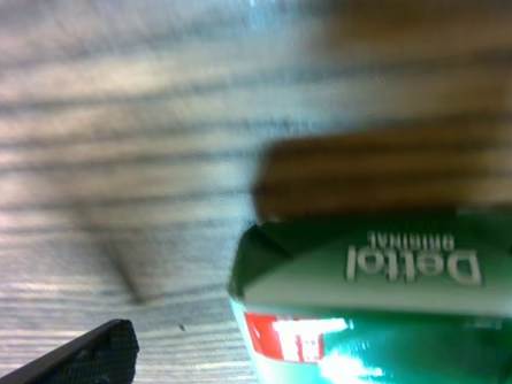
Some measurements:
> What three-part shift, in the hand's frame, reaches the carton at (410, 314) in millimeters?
right 17, up 31, back 25
